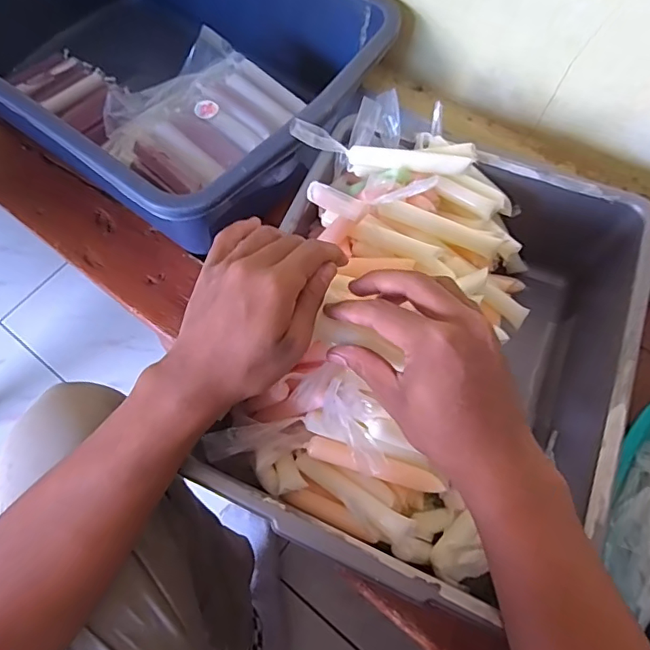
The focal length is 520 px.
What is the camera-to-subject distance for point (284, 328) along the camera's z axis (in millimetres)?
336

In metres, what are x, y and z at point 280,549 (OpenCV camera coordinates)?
(-0.066, 0.314, 0.726)

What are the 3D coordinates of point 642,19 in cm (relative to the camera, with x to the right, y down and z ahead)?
(27.4, -26.7, 47.9)

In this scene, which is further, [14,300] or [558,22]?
[14,300]

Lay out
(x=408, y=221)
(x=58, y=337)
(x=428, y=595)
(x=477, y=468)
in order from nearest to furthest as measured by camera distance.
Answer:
(x=477, y=468), (x=428, y=595), (x=408, y=221), (x=58, y=337)

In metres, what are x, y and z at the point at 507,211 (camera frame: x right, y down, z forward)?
(0.172, -0.109, 0.517)

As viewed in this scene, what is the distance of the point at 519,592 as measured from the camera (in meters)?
0.300

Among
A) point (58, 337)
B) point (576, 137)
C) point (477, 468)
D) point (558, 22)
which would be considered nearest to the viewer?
point (477, 468)

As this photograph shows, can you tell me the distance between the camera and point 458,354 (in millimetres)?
308

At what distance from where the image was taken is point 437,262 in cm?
44.3

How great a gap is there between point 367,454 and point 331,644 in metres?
0.486

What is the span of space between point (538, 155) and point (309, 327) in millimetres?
411

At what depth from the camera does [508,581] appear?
0.304m

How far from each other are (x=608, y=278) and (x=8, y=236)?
94.0cm

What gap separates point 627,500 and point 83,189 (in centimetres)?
65.6

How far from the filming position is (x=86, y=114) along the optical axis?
0.586 meters

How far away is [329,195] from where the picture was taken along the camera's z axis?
439mm

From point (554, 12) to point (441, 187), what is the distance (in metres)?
0.207

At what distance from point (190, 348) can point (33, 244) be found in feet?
2.397

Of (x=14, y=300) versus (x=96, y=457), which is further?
(x=14, y=300)

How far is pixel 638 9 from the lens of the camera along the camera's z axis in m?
0.475

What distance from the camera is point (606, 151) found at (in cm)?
58.0
